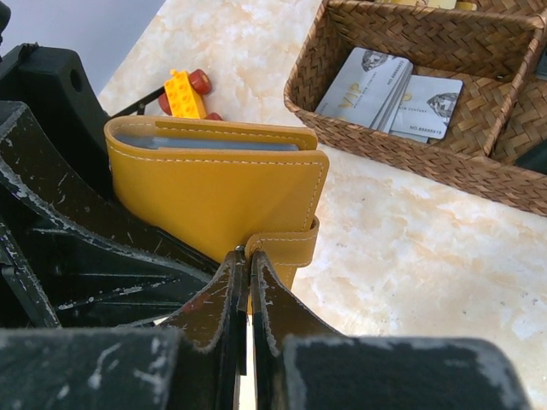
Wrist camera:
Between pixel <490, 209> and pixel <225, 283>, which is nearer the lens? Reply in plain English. Looking at pixel <225, 283> and pixel <490, 209>, the camera sits closer to pixel <225, 283>.
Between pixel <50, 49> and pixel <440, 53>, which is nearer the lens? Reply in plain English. Looking at pixel <440, 53> and pixel <50, 49>, the camera sits closer to pixel <50, 49>.
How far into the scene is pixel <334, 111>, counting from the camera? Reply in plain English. By my estimate, pixel <334, 111> is 13.2 inches from the camera.
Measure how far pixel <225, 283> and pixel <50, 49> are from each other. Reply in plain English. The distance of pixel <225, 283> from pixel <50, 49> is about 3.9 inches.
